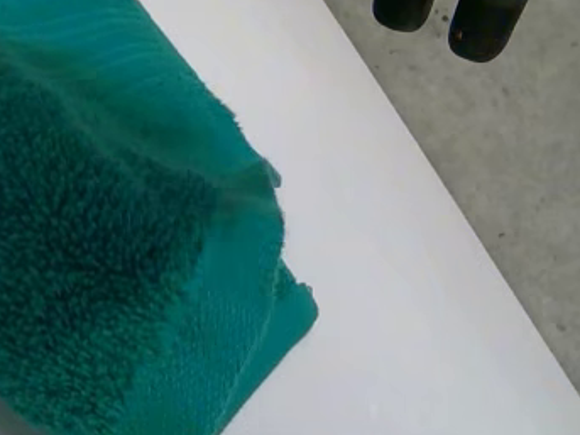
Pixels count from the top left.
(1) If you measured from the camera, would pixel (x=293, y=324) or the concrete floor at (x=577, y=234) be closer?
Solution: pixel (x=293, y=324)
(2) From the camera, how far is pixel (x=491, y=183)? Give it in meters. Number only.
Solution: 0.615
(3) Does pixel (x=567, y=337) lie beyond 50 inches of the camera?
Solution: no
